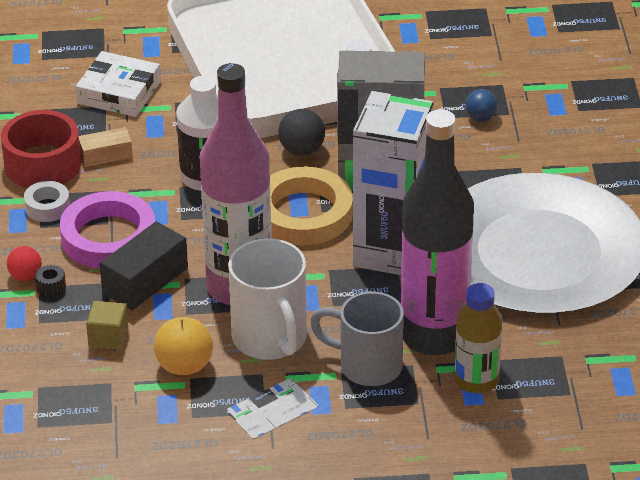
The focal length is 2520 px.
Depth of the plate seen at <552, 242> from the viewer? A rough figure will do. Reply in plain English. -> About 2.9 m from the camera.
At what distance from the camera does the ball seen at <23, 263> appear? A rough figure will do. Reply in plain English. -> About 2.8 m.
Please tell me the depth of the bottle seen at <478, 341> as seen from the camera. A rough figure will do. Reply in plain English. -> It's about 2.7 m away.
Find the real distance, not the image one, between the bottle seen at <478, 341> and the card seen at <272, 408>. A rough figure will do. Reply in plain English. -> 0.2 m
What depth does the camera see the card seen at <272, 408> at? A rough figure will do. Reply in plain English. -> Depth: 2.7 m.
